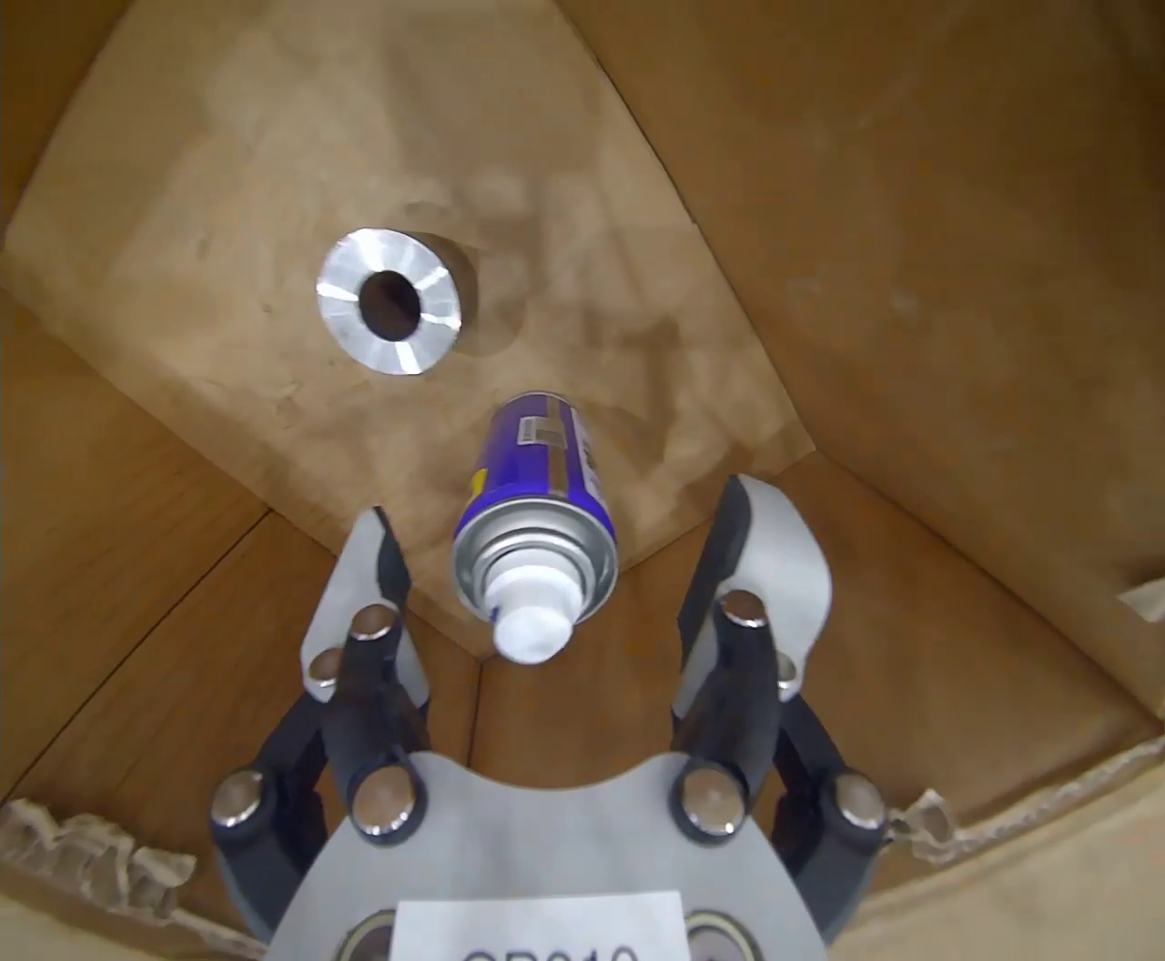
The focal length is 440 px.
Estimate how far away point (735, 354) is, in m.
0.185
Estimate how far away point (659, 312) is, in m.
0.175
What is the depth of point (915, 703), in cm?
11.2
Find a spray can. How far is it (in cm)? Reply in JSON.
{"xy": [535, 559], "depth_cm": 10.6}
